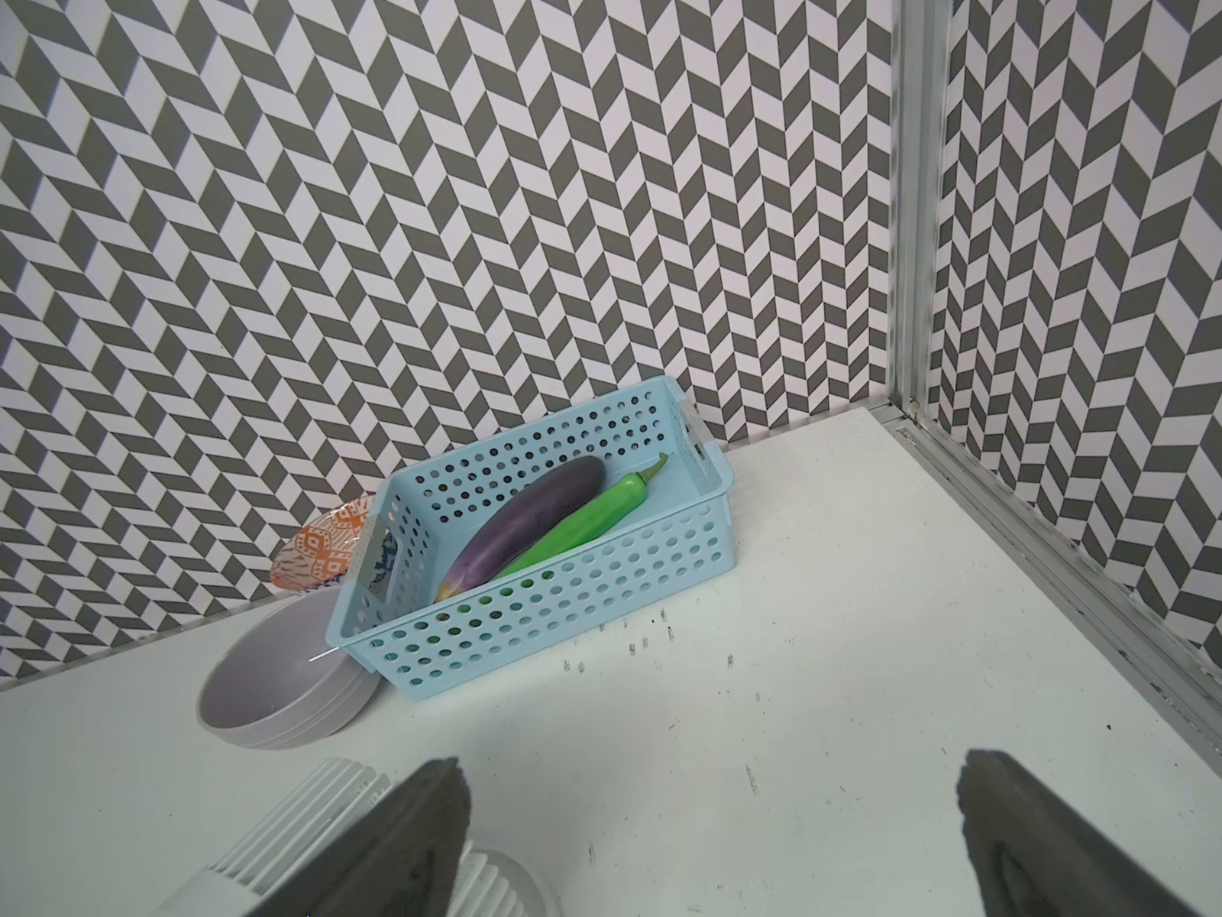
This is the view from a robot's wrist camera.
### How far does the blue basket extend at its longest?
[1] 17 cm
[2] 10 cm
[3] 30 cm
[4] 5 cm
3

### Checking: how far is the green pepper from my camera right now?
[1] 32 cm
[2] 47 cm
2

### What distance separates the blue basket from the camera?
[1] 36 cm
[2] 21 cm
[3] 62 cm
1

